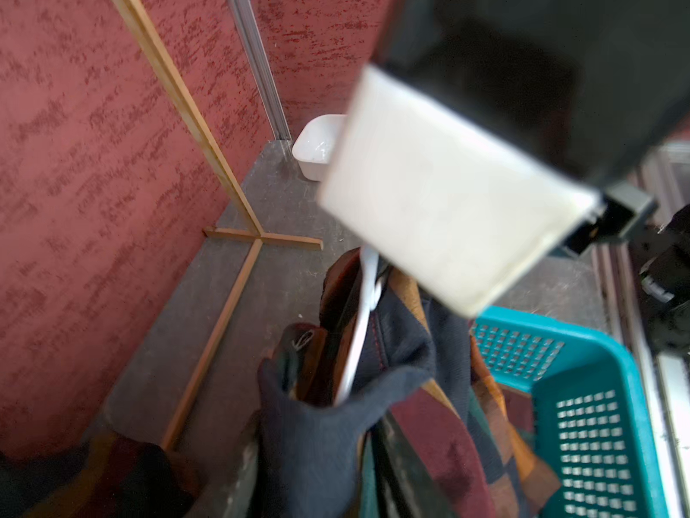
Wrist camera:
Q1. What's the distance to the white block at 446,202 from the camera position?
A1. 3.7 cm

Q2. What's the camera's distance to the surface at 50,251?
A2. 35.8 cm

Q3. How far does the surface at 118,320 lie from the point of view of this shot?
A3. 46.8 cm

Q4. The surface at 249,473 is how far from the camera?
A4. 6.7 cm

